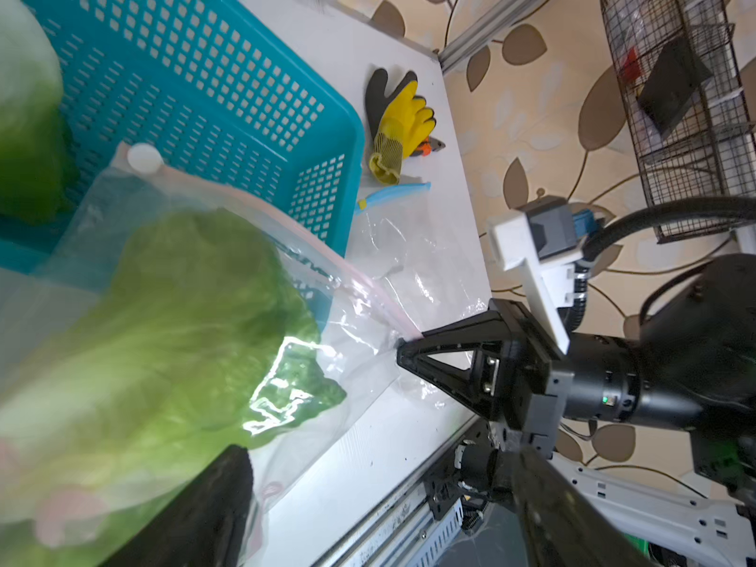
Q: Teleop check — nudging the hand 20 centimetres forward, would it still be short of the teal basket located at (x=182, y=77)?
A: yes
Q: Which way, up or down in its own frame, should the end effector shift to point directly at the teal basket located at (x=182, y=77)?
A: up
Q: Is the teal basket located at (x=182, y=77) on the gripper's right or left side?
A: left
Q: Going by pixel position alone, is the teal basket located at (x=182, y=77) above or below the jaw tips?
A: above
